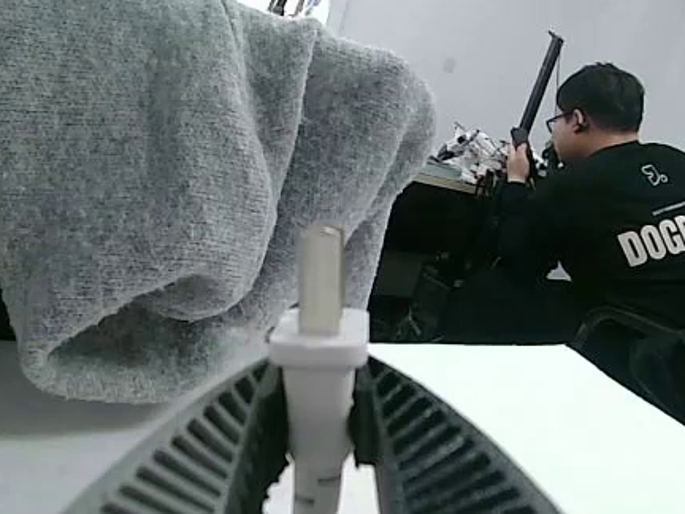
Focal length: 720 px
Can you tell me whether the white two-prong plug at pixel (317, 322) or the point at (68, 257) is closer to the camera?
The white two-prong plug at pixel (317, 322) is in front.

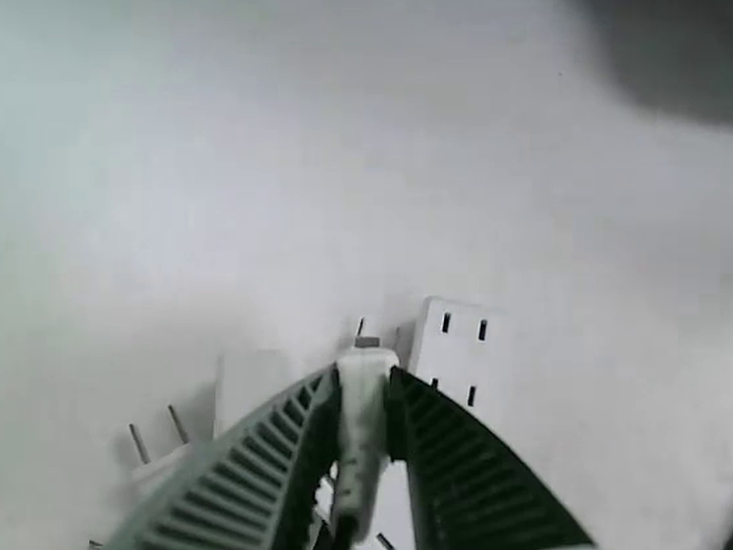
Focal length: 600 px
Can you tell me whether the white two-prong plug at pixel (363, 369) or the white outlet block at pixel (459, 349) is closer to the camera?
The white two-prong plug is in front.

